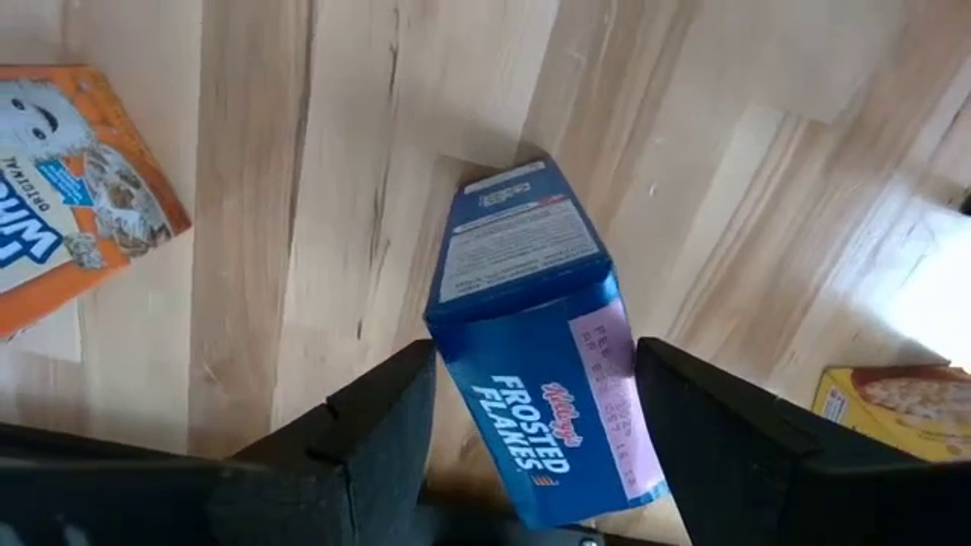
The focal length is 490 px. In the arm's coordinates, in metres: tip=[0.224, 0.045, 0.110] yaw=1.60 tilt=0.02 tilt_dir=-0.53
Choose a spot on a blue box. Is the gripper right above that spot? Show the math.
Blue box: pixel (525, 273)
Spot straight below the gripper: (542, 356)
Gap right in the picture ≈ -0.004 m
Gap up in the picture ≈ 0.019 m
Picture right, in the arm's axes = (cos(yaw), sin(yaw)) = (cos(1.60), sin(1.60)) = (-0.029, 1.000)
Picture up, in the arm's axes = (-sin(yaw), cos(yaw)) = (-1.000, -0.029)
Move = gap right × picture right + gap up × picture up = -0.004 × (-0.029, 1.000) + 0.019 × (-1.000, -0.029) = (-0.019, -0.005) m
Target = tip + move = (0.224, 0.045) + (-0.019, -0.005) = (0.205, 0.040) m
Distance to move = √((-0.019)² + (-0.005)²) = 0.01965 m
Lined up (within 0.02 m)? 0.01965 < 0.02, so yes
